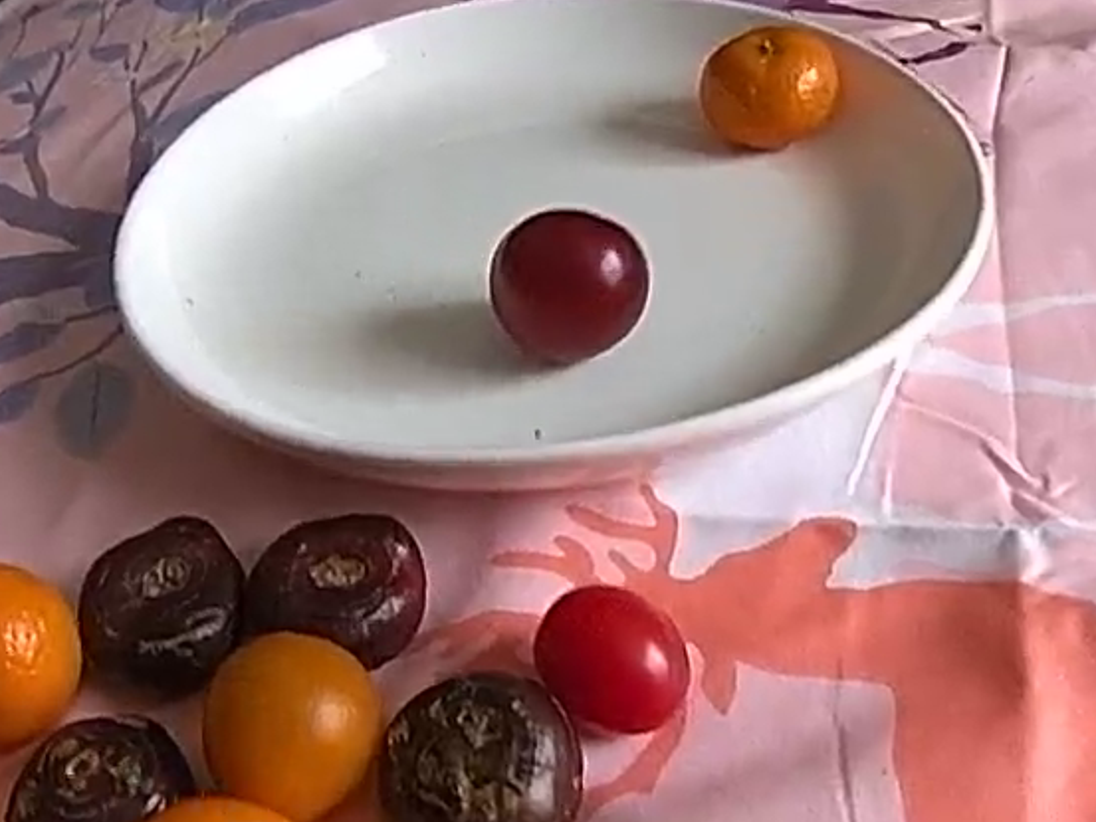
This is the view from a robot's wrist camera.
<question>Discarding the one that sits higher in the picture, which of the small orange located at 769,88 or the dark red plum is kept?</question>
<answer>The dark red plum</answer>
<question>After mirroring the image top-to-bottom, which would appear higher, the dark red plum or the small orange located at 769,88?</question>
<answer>The dark red plum</answer>
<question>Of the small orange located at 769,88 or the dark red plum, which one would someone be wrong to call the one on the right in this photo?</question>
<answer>The dark red plum</answer>
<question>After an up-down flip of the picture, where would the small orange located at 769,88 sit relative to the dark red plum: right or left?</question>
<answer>Right</answer>
